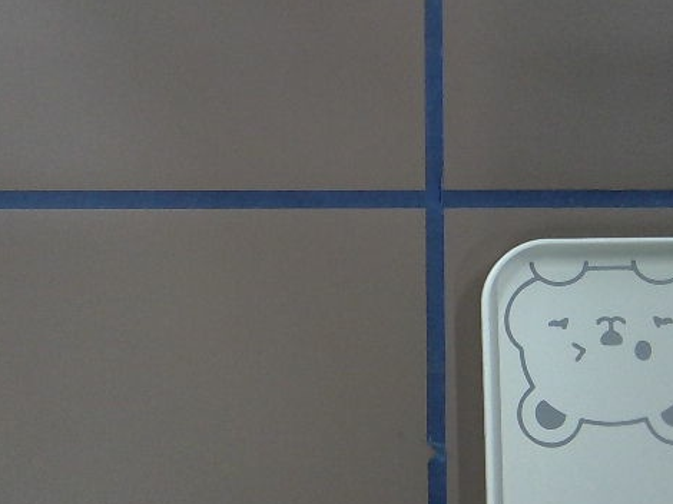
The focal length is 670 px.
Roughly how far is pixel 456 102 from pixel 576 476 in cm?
20.9

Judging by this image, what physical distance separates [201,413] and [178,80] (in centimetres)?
18.1

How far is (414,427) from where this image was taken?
35.8 cm

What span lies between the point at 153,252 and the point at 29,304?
0.239 feet

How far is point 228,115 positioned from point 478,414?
21.0cm

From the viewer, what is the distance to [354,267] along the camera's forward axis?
36.1 cm

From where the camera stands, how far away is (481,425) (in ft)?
1.182

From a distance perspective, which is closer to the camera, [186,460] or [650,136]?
[186,460]

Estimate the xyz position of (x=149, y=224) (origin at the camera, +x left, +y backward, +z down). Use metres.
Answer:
(0.101, -0.355, -0.015)

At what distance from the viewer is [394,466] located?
0.356 m

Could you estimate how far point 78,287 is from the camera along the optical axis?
1.152 ft

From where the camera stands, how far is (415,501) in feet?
1.166

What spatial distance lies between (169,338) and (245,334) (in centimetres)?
4.1

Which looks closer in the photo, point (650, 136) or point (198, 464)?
point (198, 464)

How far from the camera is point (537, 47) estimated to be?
0.372 metres

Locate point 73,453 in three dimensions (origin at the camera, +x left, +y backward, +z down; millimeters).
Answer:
(141, -346, 108)

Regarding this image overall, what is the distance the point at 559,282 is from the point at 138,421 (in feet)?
0.779

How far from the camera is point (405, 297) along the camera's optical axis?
1.185 ft

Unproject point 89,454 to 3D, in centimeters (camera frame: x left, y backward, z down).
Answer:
(13.2, -34.6, 10.9)

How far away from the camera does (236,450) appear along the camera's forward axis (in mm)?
351
